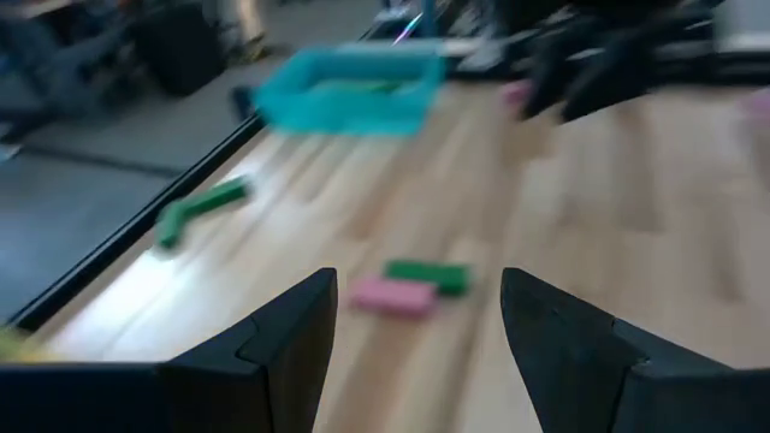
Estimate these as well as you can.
The span of the pink block at (397,296) from edge to edge is 28 millimeters.
Measured along its longest side, the pink block at (397,296) is about 72 millimeters.
From the viewpoint of this photo, the green block at (448,276) is 334 millimeters away.
The pink block at (397,296) lies at roughly 327 millimeters from the camera.
